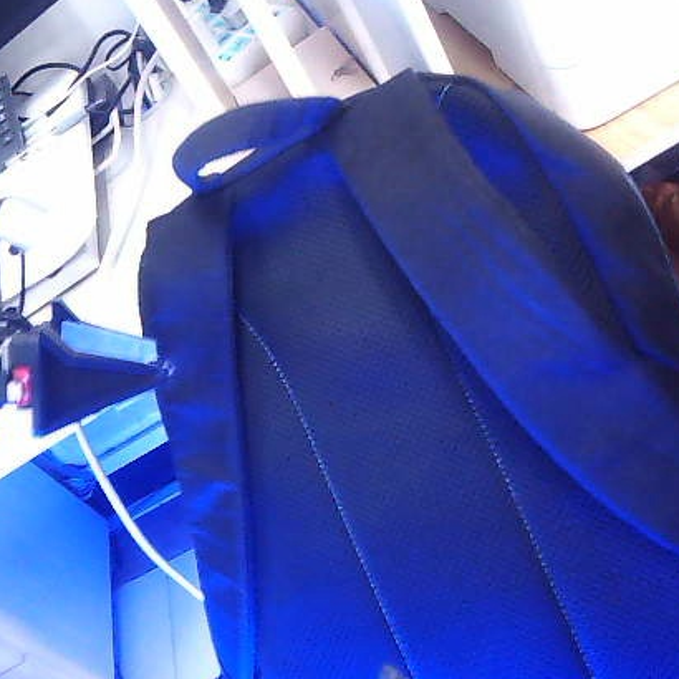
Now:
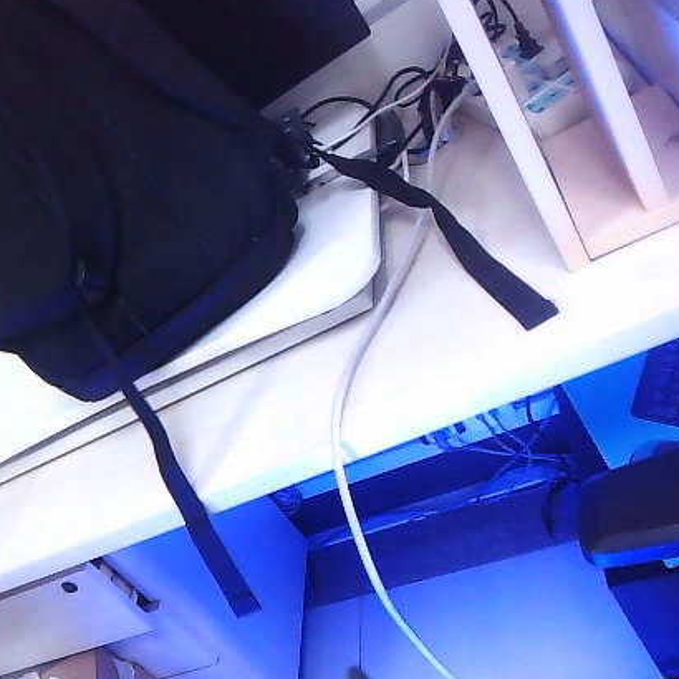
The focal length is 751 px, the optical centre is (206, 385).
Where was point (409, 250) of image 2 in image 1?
[130, 208]
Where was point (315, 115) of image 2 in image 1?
[27, 83]
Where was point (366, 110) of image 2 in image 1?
[76, 73]
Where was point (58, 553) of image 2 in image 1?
out of view
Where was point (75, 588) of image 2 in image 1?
out of view
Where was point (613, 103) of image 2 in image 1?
[269, 36]
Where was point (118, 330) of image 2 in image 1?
out of view
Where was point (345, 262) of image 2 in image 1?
[63, 223]
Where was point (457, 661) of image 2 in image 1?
hidden
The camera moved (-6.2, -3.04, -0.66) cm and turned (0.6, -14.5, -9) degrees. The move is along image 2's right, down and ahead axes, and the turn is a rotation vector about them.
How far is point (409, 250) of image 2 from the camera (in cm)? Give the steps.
Same point in image 1: (130, 208)
Lens distortion: small
Without the rotation = (130, 208) rotated by (-0.6, 14.5, 9) degrees = (349, 220)
Parallax in x = 349 - 409 = -60 px
Pixels from centre = 349 - 206 = 143 px
Depth = (focal length * move right - pixels from centre * move ahead) / parallax = (751 * (-6.2) - 143 * (-0.66)) / (-60) = (-4656.2 - (-94.38)) / (-60) = -4561.82 / (-60) = 76.0 cm
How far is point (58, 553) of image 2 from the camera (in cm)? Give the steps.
Same point in image 1: out of view, so can't triangulate
Estimated depth ≈ 78.0 cm
